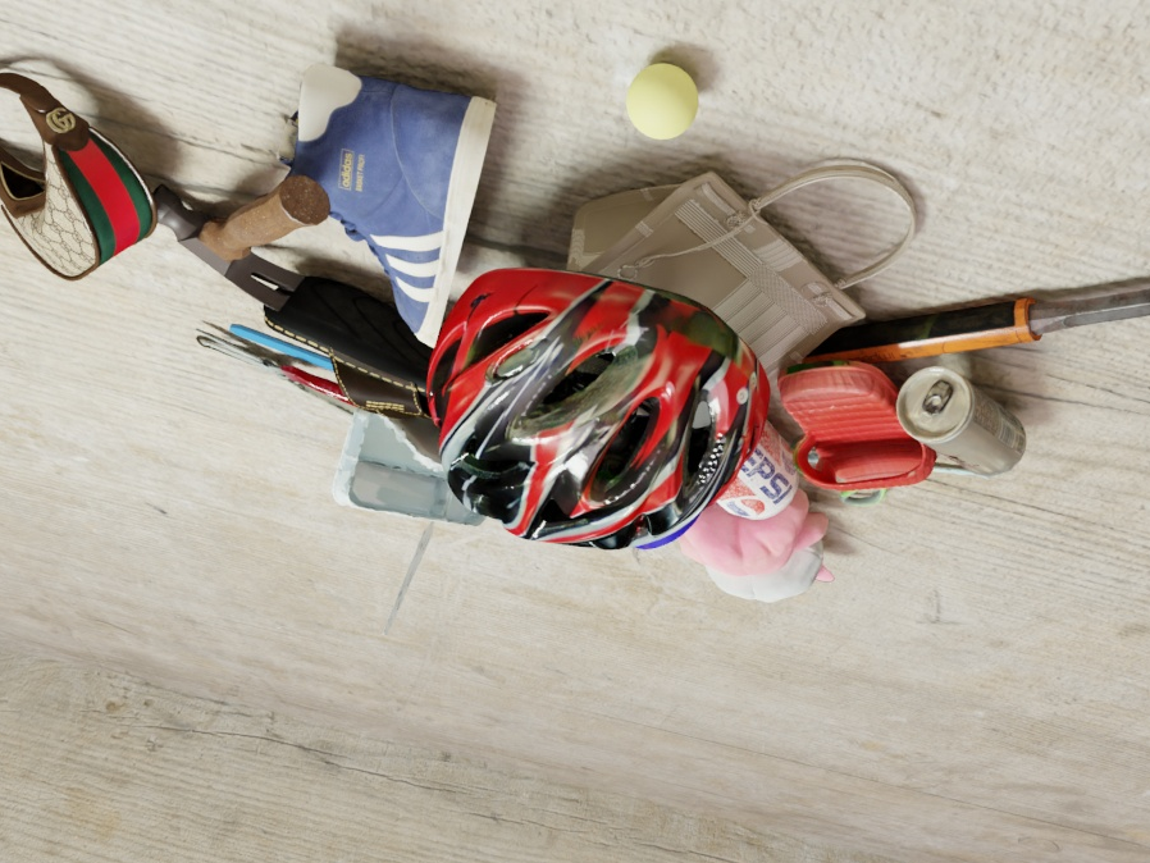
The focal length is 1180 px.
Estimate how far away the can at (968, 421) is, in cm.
85.1
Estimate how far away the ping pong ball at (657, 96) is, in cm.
64.9
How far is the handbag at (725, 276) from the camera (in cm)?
75.9
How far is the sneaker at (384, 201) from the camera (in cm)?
75.9
